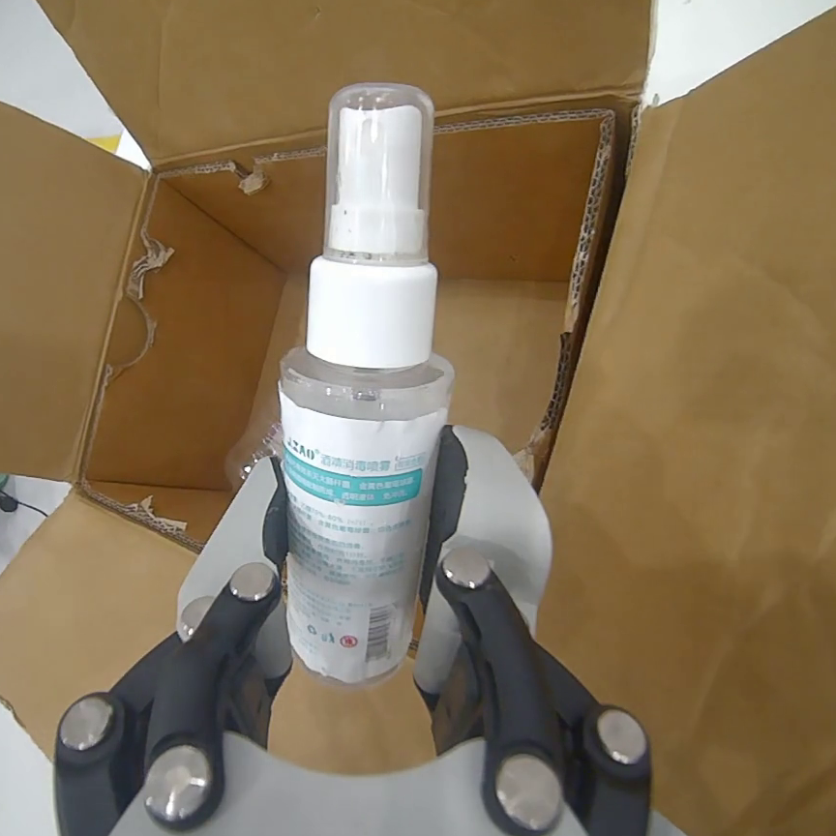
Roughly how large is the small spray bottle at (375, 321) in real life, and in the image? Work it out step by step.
Actual span ≈ 13.4 cm
Endpoints: (318, 674), (413, 87)
Apparent span = √((413 - 318)² + (674 - 87)²) = 595 px
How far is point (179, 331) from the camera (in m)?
0.363
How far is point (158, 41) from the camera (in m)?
0.229
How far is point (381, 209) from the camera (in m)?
0.083
